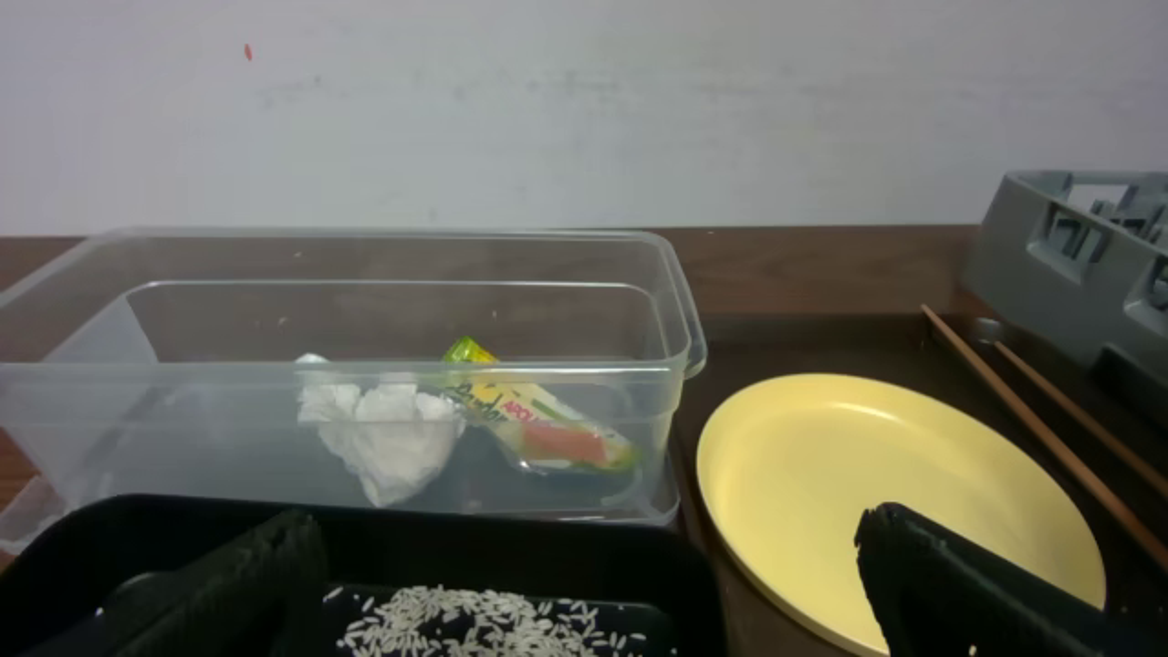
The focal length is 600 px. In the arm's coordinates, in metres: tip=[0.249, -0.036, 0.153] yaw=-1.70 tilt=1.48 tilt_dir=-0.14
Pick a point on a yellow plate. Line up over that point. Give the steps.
Yellow plate: at (825, 446)
Going straight down, the gripper lands: below the image
Offset right in the image ≈ 0.148 m
Offset up in the image ≈ 0.195 m
Image right, in the arm's axes = (cos(yaw), sin(yaw)) = (cos(-1.70), sin(-1.70)) = (-0.129, -0.992)
Image up, in the arm's axes = (-sin(yaw), cos(yaw)) = (0.992, -0.129)
Move = offset right × image right + offset up × image up = 0.148 × (-0.129, -0.992) + 0.195 × (0.992, -0.129) = (0.174, -0.172) m
Goal = tip + move = (0.249, -0.036) + (0.174, -0.172) = (0.423, -0.208) m
Distance to move = √(0.174² + (-0.172)²) = 0.245 m
Already lined up (within 0.02 m)? 0.245 ≥ 0.02, so no
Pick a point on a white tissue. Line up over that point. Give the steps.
White tissue: at (391, 427)
Going straight down, the gripper lands: below the image
Offset right in the image ≈ -0.079 m
Offset up in the image ≈ 0.133 m
Image right, in the arm's axes = (cos(yaw), sin(yaw)) = (cos(-1.70), sin(-1.70)) = (-0.129, -0.992)
Image up, in the arm's axes = (-sin(yaw), cos(yaw)) = (0.992, -0.129)
Move = offset right × image right + offset up × image up = -0.079 × (-0.129, -0.992) + 0.133 × (0.992, -0.129) = (0.142, 0.061) m
Goal = tip + move = (0.249, -0.036) + (0.142, 0.061) = (0.391, 0.025) m
Distance to move = √(0.142² + 0.061²) = 0.155 m
Already lined up (within 0.02 m)? 0.155 ≥ 0.02, so no
